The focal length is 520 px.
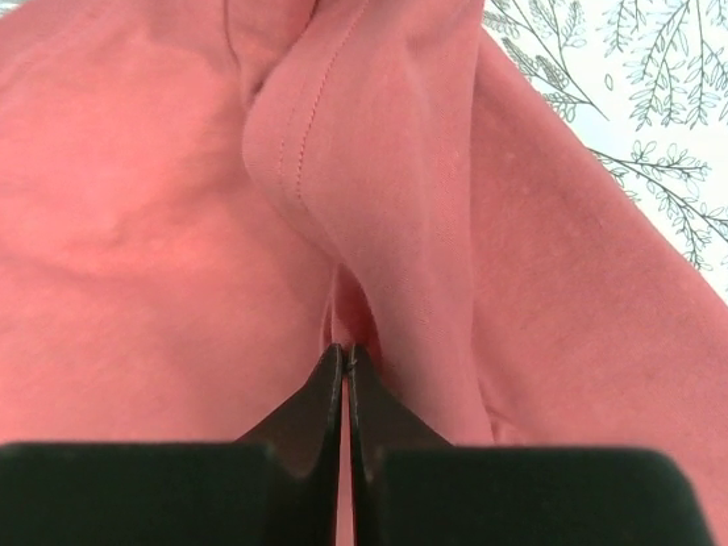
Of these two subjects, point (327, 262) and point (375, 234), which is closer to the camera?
point (375, 234)

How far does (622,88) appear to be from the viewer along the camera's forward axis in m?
0.18

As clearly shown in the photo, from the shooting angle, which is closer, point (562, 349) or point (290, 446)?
point (290, 446)

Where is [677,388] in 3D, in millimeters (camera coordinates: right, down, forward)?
(100, 37, 165)

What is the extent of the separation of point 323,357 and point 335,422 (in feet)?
0.15

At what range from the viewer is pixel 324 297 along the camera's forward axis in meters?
0.17

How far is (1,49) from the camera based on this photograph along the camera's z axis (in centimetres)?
19.4

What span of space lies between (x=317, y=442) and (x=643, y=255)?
0.14 metres

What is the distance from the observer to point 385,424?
3.43 inches

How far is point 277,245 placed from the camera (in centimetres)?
18.0

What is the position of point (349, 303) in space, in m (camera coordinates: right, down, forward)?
(-0.004, 0.009, 0.152)

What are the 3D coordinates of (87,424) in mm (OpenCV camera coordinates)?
(-101, 55, 183)

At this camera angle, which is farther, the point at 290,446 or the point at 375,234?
the point at 375,234

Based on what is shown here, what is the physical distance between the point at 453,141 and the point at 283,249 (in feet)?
0.22

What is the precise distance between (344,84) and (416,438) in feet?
0.31

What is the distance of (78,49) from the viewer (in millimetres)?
191

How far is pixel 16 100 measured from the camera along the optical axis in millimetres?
194

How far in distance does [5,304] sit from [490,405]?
18.0 cm

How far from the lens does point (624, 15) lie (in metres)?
0.18

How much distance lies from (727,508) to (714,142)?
0.12m

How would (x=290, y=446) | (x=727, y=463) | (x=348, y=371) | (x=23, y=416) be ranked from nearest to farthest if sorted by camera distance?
(x=290, y=446)
(x=348, y=371)
(x=727, y=463)
(x=23, y=416)

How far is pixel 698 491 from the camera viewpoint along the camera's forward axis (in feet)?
0.53

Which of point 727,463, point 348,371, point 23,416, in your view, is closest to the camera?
point 348,371
